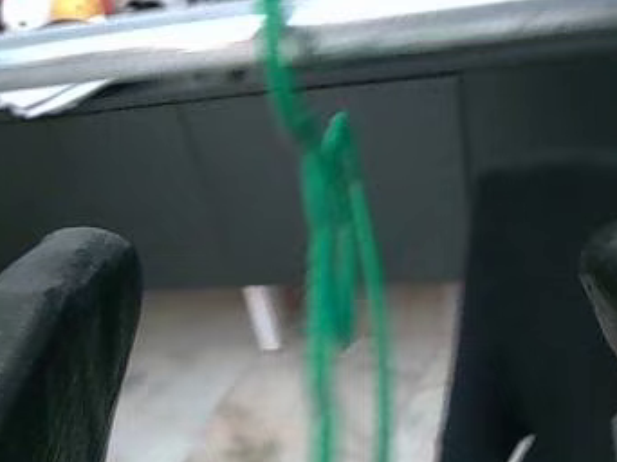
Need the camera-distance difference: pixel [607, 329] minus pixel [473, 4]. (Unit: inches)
-3.9in
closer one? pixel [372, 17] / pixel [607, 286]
Pixel [607, 286]
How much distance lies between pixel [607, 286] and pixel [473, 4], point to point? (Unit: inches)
4.9in
